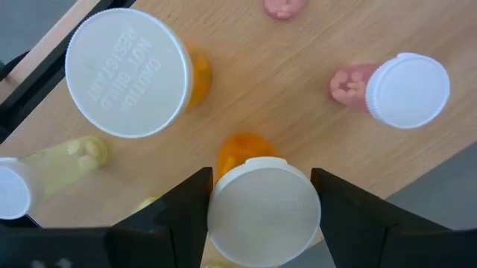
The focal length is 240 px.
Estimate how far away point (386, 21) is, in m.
0.134
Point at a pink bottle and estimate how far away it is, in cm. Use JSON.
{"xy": [395, 87], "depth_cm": 8.4}
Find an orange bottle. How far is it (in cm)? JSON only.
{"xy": [262, 209], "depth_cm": 9.1}
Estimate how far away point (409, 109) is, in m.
0.086
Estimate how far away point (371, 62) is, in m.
0.140
